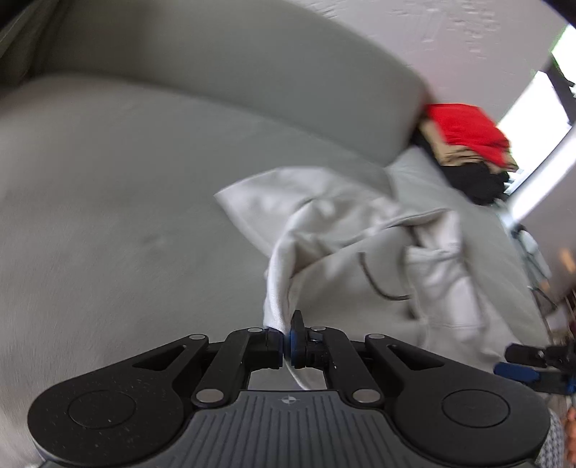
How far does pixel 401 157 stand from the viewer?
500 mm

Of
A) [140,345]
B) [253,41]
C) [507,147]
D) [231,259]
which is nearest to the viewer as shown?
[140,345]

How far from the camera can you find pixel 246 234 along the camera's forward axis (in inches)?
8.44

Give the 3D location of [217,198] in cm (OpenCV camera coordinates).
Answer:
(-6.5, -5.1, 22.9)

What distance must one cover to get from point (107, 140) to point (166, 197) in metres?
0.117

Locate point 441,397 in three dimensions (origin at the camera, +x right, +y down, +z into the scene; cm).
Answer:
(3.9, 3.7, 5.5)

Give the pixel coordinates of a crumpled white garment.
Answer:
[360,245]

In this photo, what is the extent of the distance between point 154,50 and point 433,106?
59.5cm

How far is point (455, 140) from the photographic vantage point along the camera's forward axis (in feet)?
1.390

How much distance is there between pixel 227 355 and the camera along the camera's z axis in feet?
0.265

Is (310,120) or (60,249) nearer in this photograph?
(60,249)

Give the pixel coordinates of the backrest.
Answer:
[252,65]

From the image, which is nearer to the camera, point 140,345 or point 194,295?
point 140,345

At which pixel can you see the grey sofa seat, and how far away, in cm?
[108,216], 16.5 cm

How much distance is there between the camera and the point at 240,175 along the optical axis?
0.268 m

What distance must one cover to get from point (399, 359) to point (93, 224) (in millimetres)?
202

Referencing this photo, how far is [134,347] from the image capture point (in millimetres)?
126

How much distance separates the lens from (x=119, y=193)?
0.184m

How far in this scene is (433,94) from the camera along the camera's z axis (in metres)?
0.536

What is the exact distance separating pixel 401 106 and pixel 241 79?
0.320 meters
